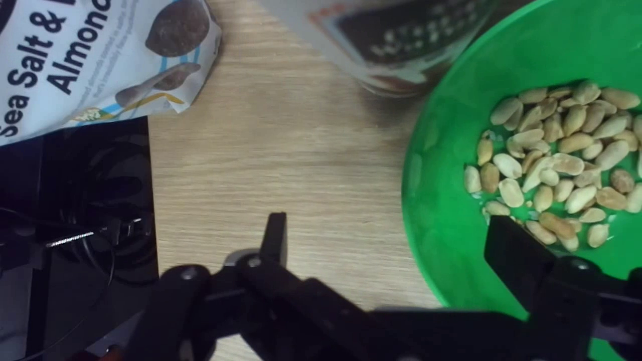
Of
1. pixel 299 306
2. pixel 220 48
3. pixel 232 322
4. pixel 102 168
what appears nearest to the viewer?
pixel 299 306

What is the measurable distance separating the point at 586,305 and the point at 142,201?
0.941ft

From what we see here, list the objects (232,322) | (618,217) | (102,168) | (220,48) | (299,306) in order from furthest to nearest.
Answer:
(102,168)
(220,48)
(618,217)
(232,322)
(299,306)

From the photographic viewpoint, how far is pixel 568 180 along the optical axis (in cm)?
20.0

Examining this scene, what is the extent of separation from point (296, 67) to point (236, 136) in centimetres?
5.9

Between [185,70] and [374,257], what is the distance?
0.524 ft

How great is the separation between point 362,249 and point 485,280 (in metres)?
0.073

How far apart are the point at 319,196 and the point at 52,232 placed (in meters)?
0.200

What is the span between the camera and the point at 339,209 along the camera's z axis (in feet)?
0.765

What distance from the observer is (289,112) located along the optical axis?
23.1 centimetres

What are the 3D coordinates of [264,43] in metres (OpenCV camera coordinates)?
(-0.036, -0.086, 0.228)

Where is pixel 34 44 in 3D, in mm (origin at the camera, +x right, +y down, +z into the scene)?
(-112, -54, 144)

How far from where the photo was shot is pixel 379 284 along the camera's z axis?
0.235 meters

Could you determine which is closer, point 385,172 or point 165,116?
point 385,172

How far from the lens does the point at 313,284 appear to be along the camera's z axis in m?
0.097

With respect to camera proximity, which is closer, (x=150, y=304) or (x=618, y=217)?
(x=150, y=304)

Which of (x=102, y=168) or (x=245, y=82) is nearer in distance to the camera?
(x=245, y=82)

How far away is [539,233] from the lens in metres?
0.205

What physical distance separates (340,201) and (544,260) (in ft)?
0.411

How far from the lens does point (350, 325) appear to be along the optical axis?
0.082 m

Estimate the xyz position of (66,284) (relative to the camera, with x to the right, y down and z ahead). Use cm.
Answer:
(-20.4, 8.1, 29.3)

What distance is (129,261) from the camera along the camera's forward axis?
0.307 m

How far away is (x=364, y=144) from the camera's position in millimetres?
223
